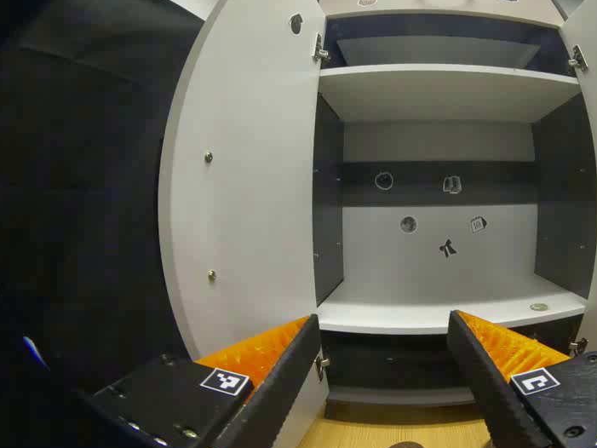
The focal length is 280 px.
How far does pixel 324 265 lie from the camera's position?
51.4 cm

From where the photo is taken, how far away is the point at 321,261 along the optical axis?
501 millimetres

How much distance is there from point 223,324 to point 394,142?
576 mm

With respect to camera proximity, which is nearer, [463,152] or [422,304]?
[422,304]

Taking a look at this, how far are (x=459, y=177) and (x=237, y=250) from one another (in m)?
0.547

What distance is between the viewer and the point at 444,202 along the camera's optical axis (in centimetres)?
56.2

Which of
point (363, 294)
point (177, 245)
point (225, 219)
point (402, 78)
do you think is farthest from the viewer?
point (363, 294)

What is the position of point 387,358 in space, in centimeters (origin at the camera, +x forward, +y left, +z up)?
(50.7, -16.4, -33.7)

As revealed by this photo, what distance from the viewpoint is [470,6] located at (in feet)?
0.932

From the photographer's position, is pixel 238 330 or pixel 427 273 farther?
pixel 427 273

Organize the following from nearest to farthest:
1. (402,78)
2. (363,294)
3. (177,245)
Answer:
(177,245)
(402,78)
(363,294)

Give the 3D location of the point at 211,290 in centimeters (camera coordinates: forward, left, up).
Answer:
(20.1, 7.1, -5.8)

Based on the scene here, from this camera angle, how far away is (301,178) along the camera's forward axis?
372mm

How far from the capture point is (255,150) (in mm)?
260

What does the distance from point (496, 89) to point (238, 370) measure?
0.571 metres

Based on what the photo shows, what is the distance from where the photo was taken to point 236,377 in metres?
0.086

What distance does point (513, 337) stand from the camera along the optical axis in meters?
0.084

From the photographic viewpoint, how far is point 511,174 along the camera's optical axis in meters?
0.495

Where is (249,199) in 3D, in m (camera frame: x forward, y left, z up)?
(0.257, 0.047, 0.025)

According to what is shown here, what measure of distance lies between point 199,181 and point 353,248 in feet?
1.667

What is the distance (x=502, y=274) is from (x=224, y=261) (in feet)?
2.077

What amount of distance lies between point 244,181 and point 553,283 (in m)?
0.611

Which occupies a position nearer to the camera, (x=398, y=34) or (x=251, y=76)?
(x=251, y=76)
